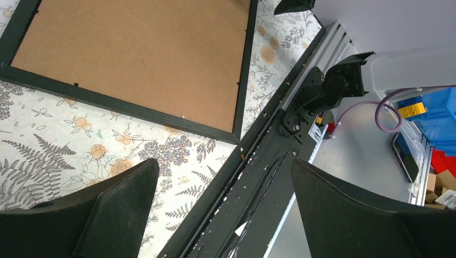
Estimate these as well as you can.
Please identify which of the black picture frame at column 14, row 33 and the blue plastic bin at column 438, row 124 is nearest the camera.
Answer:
Going with the black picture frame.
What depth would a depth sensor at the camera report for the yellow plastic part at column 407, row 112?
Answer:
Roughly 0.739 m from the viewpoint.
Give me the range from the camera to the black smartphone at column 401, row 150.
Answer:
Around 0.697 m.
